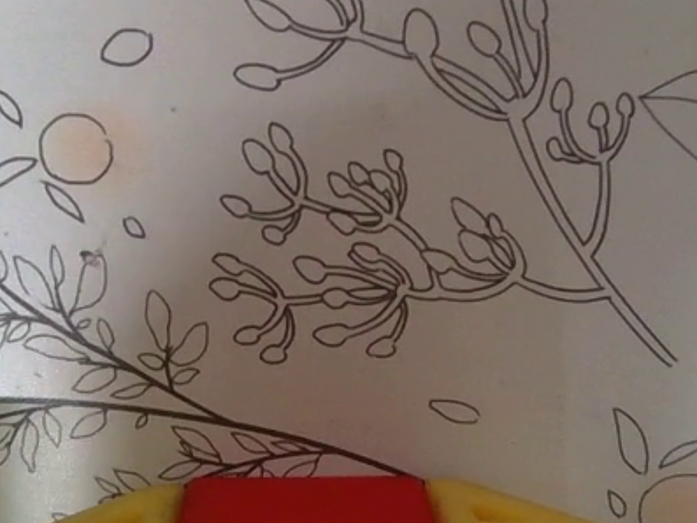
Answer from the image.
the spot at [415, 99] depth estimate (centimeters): 8.3
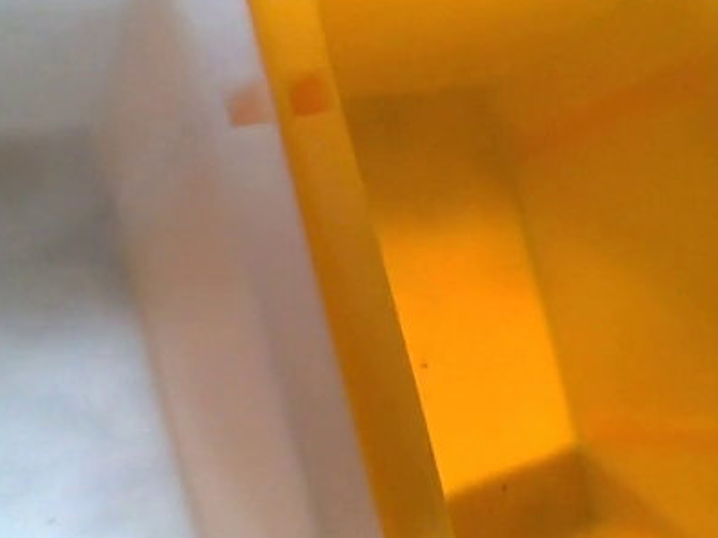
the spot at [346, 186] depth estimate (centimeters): 11.2
